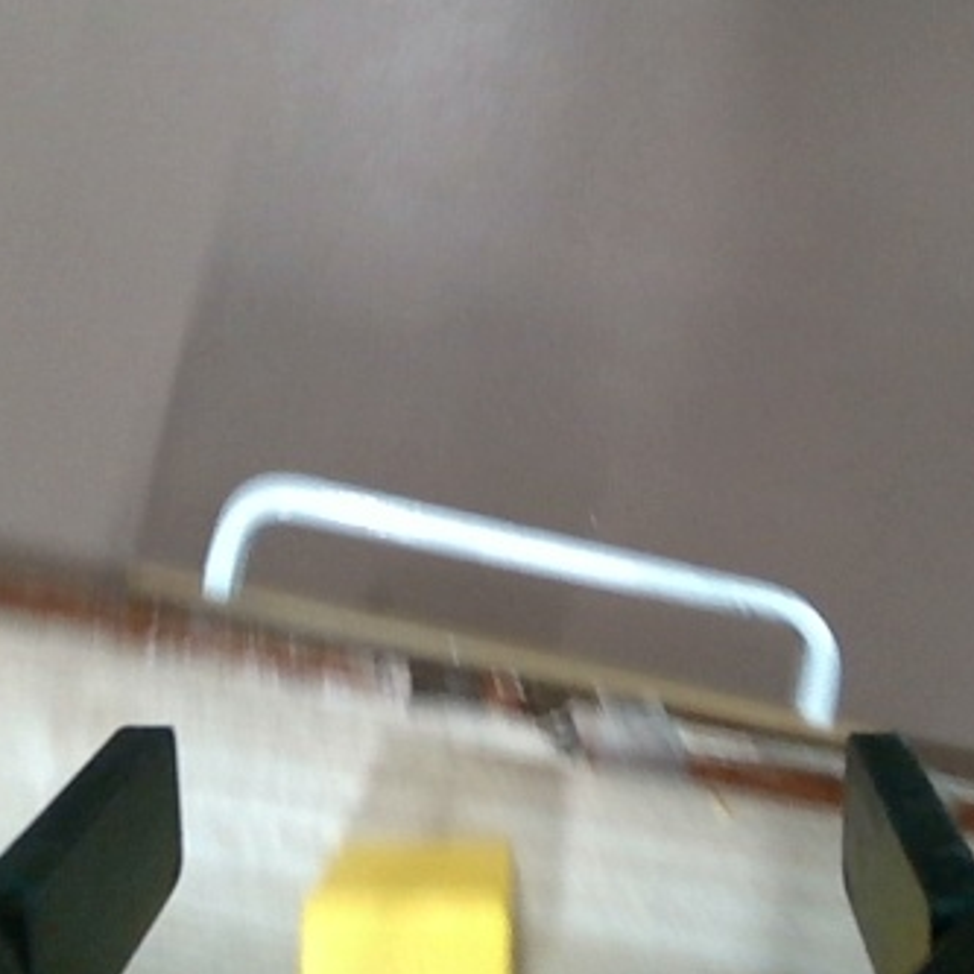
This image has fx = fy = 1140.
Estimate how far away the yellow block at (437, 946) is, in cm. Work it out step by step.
True size ≈ 5.5 cm
Edge pixels: (302, 946), (513, 946)
Apparent size = 513 − 302 = 211 px
Depth = focal length × true size ÷ apparent size = 1140 × 5.5 ÷ 211 = 29.7 cm
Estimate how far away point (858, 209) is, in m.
0.466
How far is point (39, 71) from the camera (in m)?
0.460
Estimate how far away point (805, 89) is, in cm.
46.9
